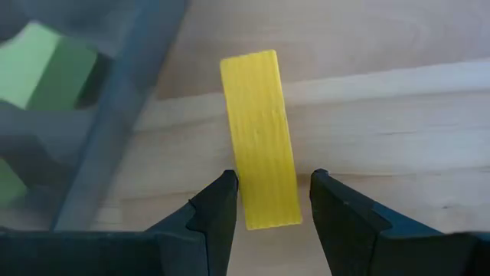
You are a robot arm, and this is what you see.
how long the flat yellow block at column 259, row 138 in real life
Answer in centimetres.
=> Estimated 7.2 cm.
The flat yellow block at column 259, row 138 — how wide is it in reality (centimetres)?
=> It's about 2.4 cm across.
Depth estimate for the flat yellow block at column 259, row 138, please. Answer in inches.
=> Estimated at 4.0 in.
